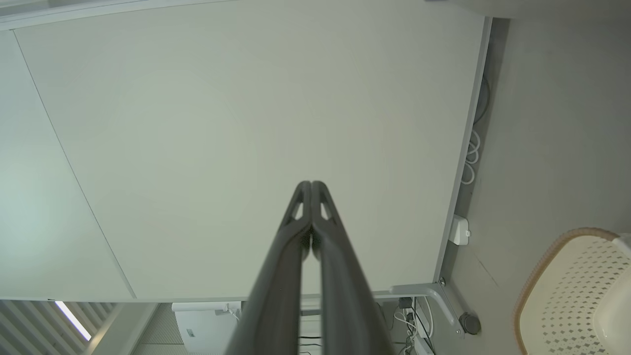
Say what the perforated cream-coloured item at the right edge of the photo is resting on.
It is resting on the grey floor.
Who's closer to the camera, the basket at [567, 291] or the point at [149, 275]?
basket at [567, 291]
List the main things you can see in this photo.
There are large pale panels, a two-fingered gripper, a grey floor, a cream perforated basket, white and black cables, a caster wheel on a grey leg and a white device.
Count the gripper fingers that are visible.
There are two gripper fingers.
Is the point at [214, 198] more than 40 cm from where the picture was taken? Write 1 for yes and 0 for no.
1
